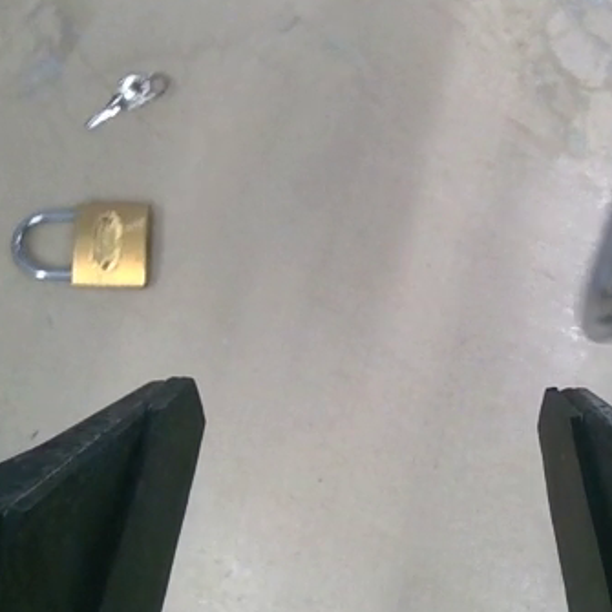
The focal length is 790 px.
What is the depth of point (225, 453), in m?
0.347
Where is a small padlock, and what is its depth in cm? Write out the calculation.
Location: (110, 254)
Edge pixels: (11, 240), (148, 245)
Size in pixels = √((148 − 11)² + (245 − 240)²) = 137 px
Physical size ≈ 6.2 cm
Depth = focal length × physical size / size in pixels = 790 × 6.2 / 137 = 35.8 cm
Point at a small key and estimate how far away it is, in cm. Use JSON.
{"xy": [143, 86], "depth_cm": 36.4}
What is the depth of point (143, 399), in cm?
12.7
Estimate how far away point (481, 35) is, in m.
0.394
